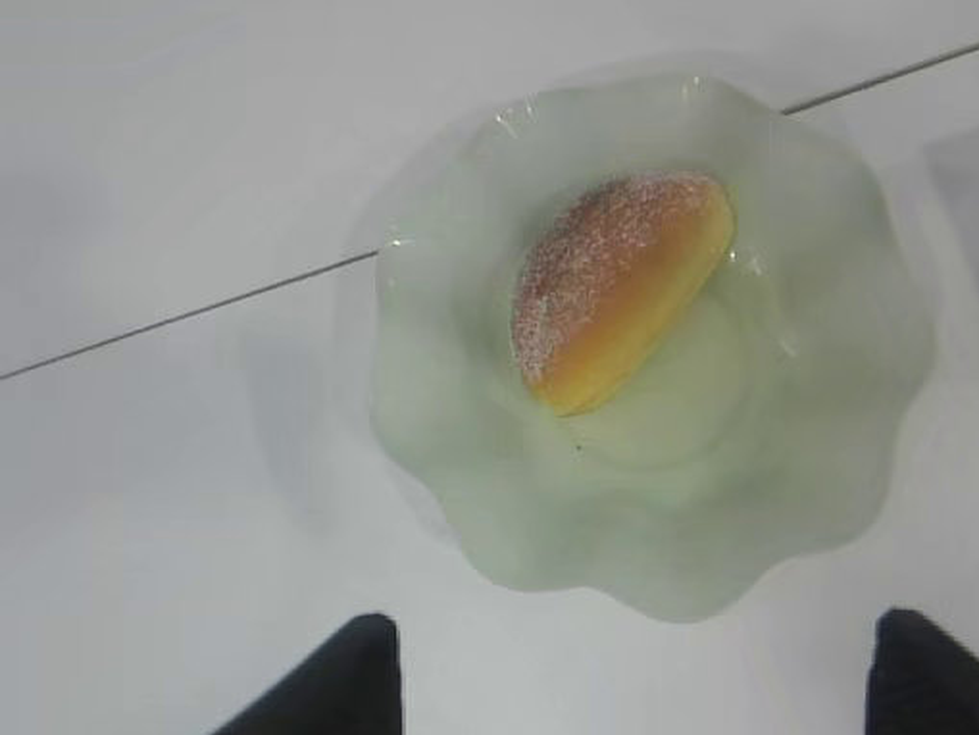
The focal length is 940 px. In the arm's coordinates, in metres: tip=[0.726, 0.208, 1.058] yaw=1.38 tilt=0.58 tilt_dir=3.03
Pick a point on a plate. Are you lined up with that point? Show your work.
Plate: pixel (741, 456)
Where the gripper would land: (657, 645)
Gap right in the picture ≈ 0.036 m
Gap up in the picture ≈ 0.079 m
Picture right, in the arm's axes = (cos(yaw), sin(yaw)) = (cos(1.38), sin(1.38)) = (0.190, 0.982)
Picture up, in the arm's axes = (-sin(yaw), cos(yaw)) = (-0.982, 0.190)
Move = gap right · picture right + gap up · picture up = 0.036 · (0.190, 0.982) + 0.079 · (-0.982, 0.190) = (-0.071, 0.050) m
New position = tip + move = (0.726, 0.208) + (-0.071, 0.050) = (0.655, 0.258) m
Length of the move = √((-0.071)² + 0.050²) = 0.087 m
Lined up (within 0.02 m)? 0.087 ≥ 0.02, so no
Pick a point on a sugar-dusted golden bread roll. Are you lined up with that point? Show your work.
Sugar-dusted golden bread roll: pixel (626, 258)
Where the gripper would land: (657, 645)
Gap right in the picture ≈ -0.012 m
Gap up in the picture ≈ 0.144 m
Picture right, in the arm's axes = (cos(yaw), sin(yaw)) = (cos(1.38), sin(1.38)) = (0.190, 0.982)
Picture up, in the arm's axes = (-sin(yaw), cos(yaw)) = (-0.982, 0.190)
Move = gap right · picture right + gap up · picture up = -0.012 · (0.190, 0.982) + 0.144 · (-0.982, 0.190) = (-0.144, 0.016) m
New position = tip + move = (0.726, 0.208) + (-0.144, 0.016) = (0.582, 0.224) m
Length of the move = √((-0.144)² + 0.016²) = 0.145 m
Lined up (within 0.02 m)? 0.145 ≥ 0.02, so no
